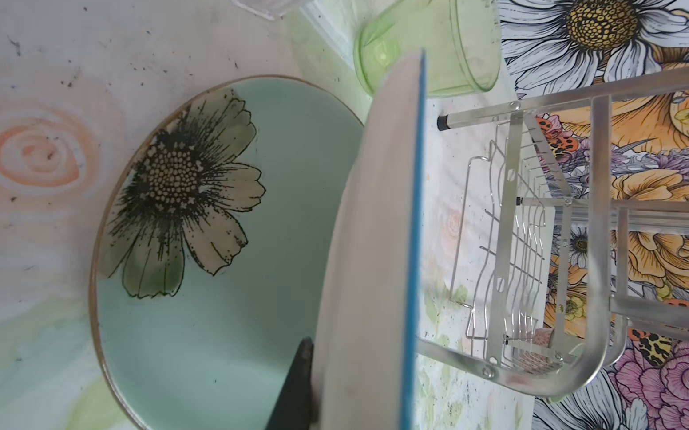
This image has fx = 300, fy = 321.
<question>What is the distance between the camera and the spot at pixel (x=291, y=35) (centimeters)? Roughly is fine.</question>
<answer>I'd say 19 cm.</answer>
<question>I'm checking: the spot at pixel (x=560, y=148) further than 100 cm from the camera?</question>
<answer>no</answer>
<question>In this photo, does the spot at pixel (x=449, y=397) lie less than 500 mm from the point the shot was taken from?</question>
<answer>yes</answer>
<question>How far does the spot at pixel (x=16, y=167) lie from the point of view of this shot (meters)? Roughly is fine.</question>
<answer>Around 0.11 m.</answer>
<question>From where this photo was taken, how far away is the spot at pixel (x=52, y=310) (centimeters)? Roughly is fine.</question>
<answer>The camera is 12 cm from the spot at pixel (x=52, y=310).</answer>
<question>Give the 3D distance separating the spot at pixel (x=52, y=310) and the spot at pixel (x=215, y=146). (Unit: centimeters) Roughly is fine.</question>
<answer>Close to 9 cm.</answer>
